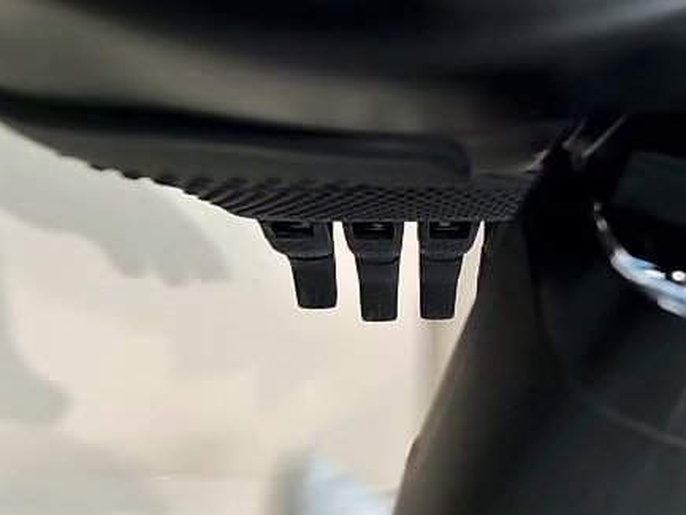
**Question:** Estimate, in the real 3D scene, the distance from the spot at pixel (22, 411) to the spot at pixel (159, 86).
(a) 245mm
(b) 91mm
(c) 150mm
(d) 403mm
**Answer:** a

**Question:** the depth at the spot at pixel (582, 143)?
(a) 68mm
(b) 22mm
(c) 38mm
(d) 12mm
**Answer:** a

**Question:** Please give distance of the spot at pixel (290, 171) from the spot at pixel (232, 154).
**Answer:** 8mm

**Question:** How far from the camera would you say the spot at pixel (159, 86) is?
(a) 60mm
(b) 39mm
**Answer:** a

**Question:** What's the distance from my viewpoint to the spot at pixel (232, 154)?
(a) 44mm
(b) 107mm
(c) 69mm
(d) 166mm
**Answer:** c

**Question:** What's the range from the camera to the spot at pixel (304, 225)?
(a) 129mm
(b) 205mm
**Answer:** a

